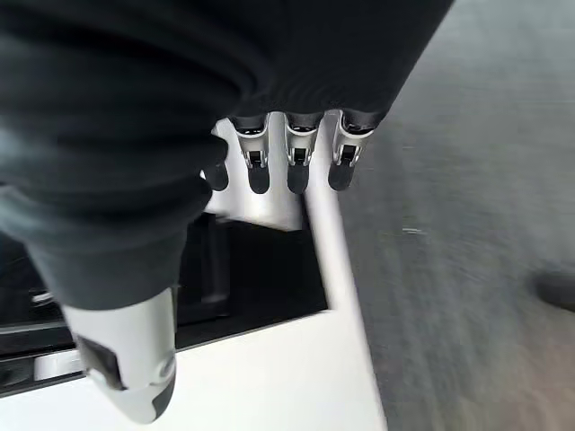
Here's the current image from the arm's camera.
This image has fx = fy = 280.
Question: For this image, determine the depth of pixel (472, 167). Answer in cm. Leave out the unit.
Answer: 51.5

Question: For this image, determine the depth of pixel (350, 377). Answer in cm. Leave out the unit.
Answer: 46.3

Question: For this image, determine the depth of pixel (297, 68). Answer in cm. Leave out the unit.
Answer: 6.8

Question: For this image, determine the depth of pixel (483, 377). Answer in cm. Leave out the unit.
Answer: 48.4

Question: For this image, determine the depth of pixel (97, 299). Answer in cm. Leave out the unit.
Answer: 6.7

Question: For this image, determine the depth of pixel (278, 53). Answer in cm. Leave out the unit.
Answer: 6.2

